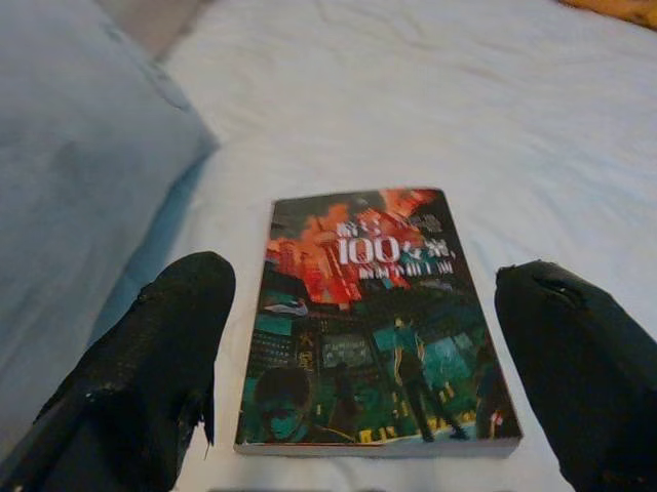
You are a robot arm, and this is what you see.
Give me the range from the camera to pixel (252,394). [cm] Round it. Number only.
24
Check: pixel (363,209) nearer than 67 centimetres to camera? Yes or no?
yes
Which of pixel (292,42) and pixel (639,284) is the camera farther from?
pixel (292,42)
